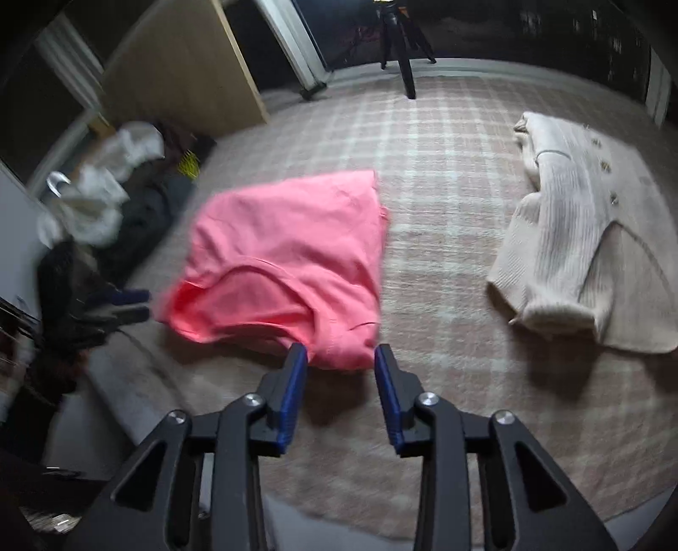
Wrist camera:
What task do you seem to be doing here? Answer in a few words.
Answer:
Folding clothes
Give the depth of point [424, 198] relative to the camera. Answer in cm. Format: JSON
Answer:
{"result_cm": 30}
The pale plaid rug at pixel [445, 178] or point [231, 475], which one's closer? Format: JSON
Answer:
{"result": "point [231, 475]"}
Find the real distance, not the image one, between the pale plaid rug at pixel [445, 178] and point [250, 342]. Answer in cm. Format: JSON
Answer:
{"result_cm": 32}
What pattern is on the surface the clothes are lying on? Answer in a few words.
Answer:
Plaid checks
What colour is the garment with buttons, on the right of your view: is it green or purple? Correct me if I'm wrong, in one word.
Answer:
Beige
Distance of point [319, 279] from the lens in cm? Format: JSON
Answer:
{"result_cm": 26}
